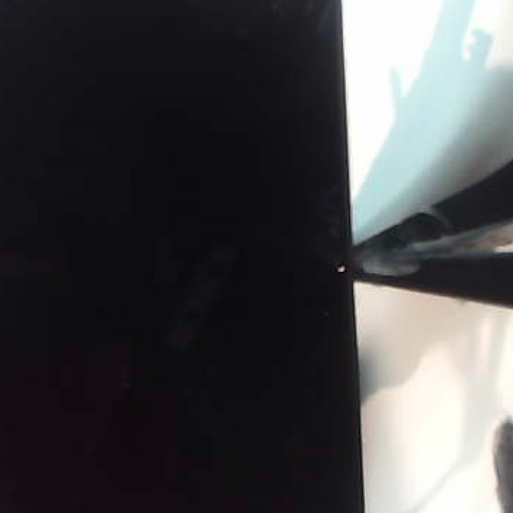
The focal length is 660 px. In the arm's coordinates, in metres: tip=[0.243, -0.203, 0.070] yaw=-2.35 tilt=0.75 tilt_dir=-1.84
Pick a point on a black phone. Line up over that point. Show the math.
Black phone: pixel (114, 85)
Where the gripper would land: (146, 378)
Gap right in the picture ≈ -0.005 m
Gap up in the picture ≈ 0.052 m
Picture right, in the arm's axes = (cos(yaw), sin(yaw)) = (cos(-2.35), sin(-2.35)) = (-0.703, -0.711)
Picture up, in the arm's axes = (-sin(yaw), cos(yaw)) = (0.711, -0.703)
Move = gap right * picture right + gap up * picture up = -0.005 * (-0.703, -0.711) + 0.052 * (0.711, -0.703) = (0.040, -0.033) m
Goal = tip + move = (0.243, -0.203) + (0.040, -0.033) = (0.283, -0.236) m
Length of the move = sqrt(0.040^2 + (-0.033)^2) = 0.052 m
Already lined up (within 0.02 m)? 0.052 >= 0.02, so no
